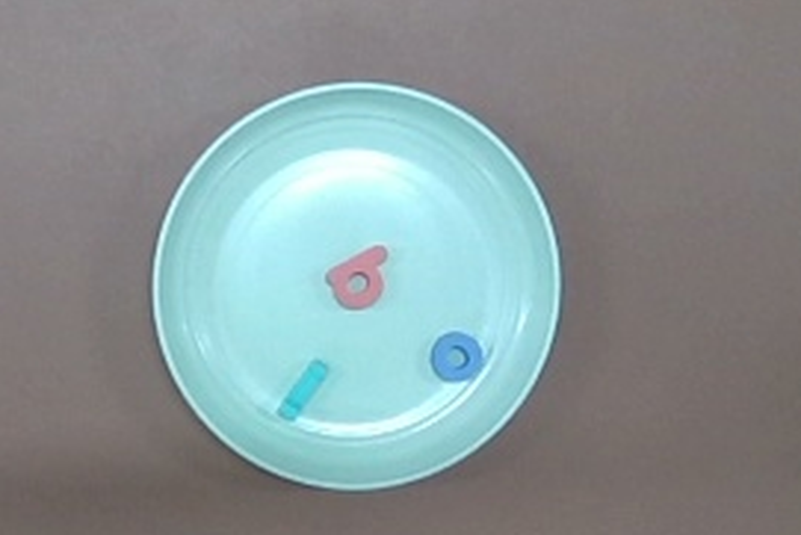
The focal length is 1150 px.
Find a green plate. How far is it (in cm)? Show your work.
Location: (365, 379)
Endpoints: (174, 377), (536, 196)
Size in the image = sqrt((536 - 174)^2 + (377 - 196)^2) = 405 px
Actual size: about 19.6 cm
Depth = focal length * actual size / size in the image = 1150 * 19.6 / 405 = 55.7 cm
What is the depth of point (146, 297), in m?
0.578
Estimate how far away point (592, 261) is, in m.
0.582
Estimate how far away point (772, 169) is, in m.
0.580
